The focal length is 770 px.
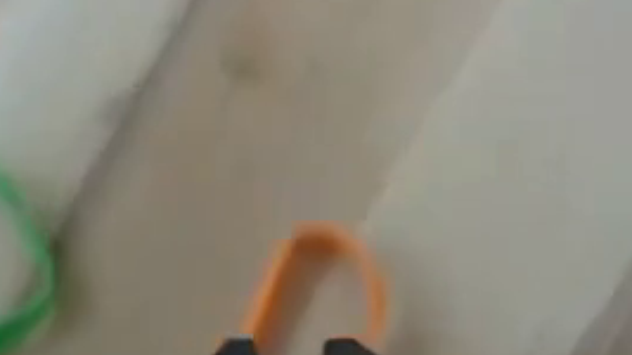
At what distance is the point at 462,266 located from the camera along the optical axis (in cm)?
14.3

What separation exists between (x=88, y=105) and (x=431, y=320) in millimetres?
79

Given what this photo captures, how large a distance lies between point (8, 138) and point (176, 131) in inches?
1.40

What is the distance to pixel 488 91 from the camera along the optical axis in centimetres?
14.9

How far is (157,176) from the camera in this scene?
149 millimetres

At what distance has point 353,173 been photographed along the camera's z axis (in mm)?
148

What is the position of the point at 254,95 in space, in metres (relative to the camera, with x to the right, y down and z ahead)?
(-0.013, -0.016, 0.152)

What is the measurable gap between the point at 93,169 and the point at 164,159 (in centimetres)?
1.5

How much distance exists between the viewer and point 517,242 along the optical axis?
0.471 ft

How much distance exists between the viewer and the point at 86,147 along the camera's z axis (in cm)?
15.1

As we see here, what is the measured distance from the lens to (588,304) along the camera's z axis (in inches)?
5.54

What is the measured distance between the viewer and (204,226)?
0.15 meters

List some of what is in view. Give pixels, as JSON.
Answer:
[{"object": "orange rubber band", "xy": [316, 287]}]

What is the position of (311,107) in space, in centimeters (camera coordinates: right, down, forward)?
(-0.1, -1.3, 15.1)

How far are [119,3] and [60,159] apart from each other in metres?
0.03
